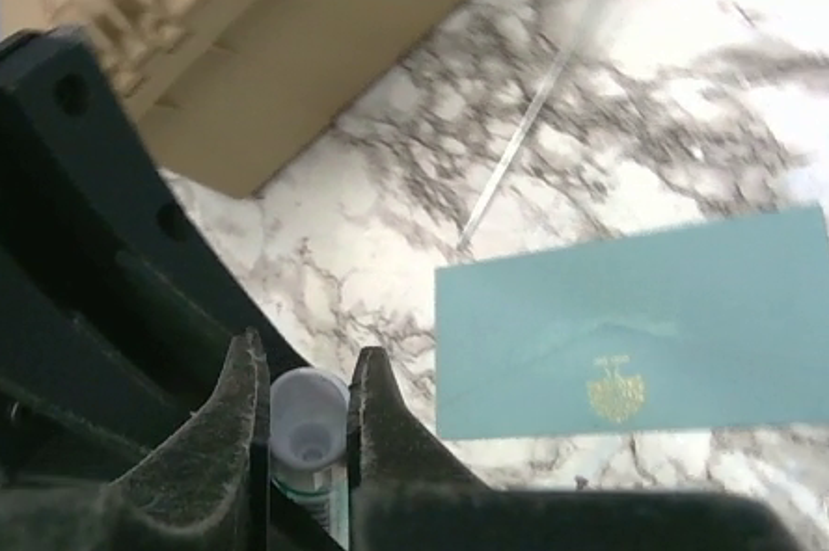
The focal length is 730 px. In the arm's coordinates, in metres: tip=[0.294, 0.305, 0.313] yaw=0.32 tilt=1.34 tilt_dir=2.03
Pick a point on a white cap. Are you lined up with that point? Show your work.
White cap: at (308, 399)
Going straight down, the gripper lands at: (650, 500)
Error right in the picture ≈ 0.005 m, ignoring height (the point only appears left of the landing spot because of the viewpoint)
Error up in the picture ≈ -0.011 m, ignoring height (the point only appears above the landing spot because of the viewpoint)
Picture right, in the arm's axes = (cos(yaw), sin(yaw)) = (cos(0.32), sin(0.32)) = (0.949, 0.315)
Picture up, in the arm's axes = (-sin(yaw), cos(yaw)) = (-0.315, 0.949)
Move = error right * picture right + error up * picture up = 0.005 * (0.949, 0.315) + (-0.011) * (-0.315, 0.949) = (0.008, -0.009) m
Goal = tip + move = (0.294, 0.305) + (0.008, -0.009) = (0.302, 0.296) m
Length of the move = sqrt(0.008^2 + (-0.009)^2) = 0.012 m
Lined up (within 0.02 m)? 0.012 < 0.02, so yes
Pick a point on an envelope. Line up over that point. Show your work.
Envelope: at (701, 324)
Going straight down, the gripper lands at: (650, 500)
Error right in the picture ≈ 0.042 m
Error up in the picture ≈ 0.085 m
Picture right, in the arm's axes = (cos(yaw), sin(yaw)) = (cos(0.32), sin(0.32)) = (0.949, 0.315)
Picture up, in the arm's axes = (-sin(yaw), cos(yaw)) = (-0.315, 0.949)
Move = error right * picture right + error up * picture up = 0.042 * (0.949, 0.315) + 0.085 * (-0.315, 0.949) = (0.013, 0.094) m
Goal = tip + move = (0.294, 0.305) + (0.013, 0.094) = (0.307, 0.399) m
Length of the move = sqrt(0.013^2 + 0.094^2) = 0.095 m
Lined up before moving (within 0.02 m)? 0.095 >= 0.02, so no
